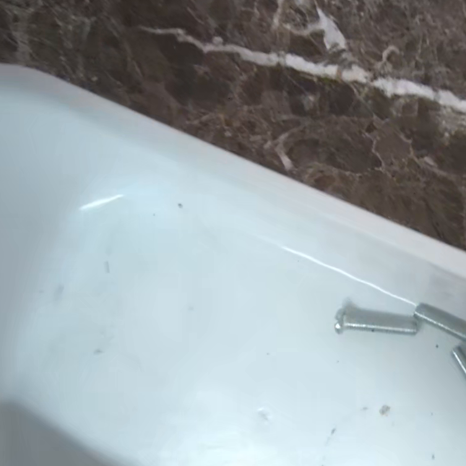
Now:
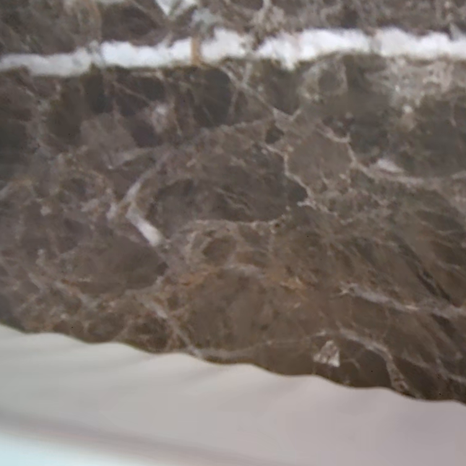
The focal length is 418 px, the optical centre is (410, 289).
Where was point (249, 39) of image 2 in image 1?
[369, 75]
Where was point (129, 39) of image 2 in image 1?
[303, 55]
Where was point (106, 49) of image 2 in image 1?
[288, 57]
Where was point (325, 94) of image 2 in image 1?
[404, 114]
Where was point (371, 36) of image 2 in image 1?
[436, 92]
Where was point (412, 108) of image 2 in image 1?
[449, 134]
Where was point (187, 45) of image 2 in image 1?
[335, 68]
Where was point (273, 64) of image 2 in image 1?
[380, 91]
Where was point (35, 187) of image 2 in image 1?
[225, 119]
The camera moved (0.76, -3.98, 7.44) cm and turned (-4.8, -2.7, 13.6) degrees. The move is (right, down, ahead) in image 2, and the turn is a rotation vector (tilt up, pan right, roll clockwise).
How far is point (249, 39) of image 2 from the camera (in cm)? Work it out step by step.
Same point in image 1: (369, 75)
Lens distortion: small, but non-square pixels can throw off triangulation
Depth by eye ~ 10.0 cm
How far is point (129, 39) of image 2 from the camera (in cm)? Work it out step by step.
Same point in image 1: (303, 55)
Lens distortion: small, but non-square pixels can throw off triangulation
Depth by eye ~ 10.2 cm
